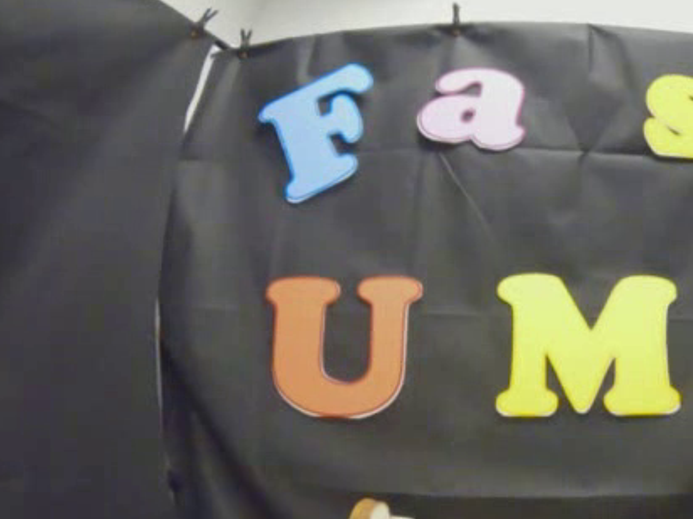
The difference in camera distance, the surface at (473, 42) minus the surface at (446, 288), is 17 centimeters.
From the surface at (446, 288) to the surface at (626, 365) it is 38 centimeters.
Seen from the camera, of the surface at (569, 328) and the surface at (246, 157) the further one is the surface at (246, 157).
The camera's distance to the surface at (515, 345) comes out to 95 centimeters.
The surface at (626, 365) appears at a camera distance of 87 centimeters.
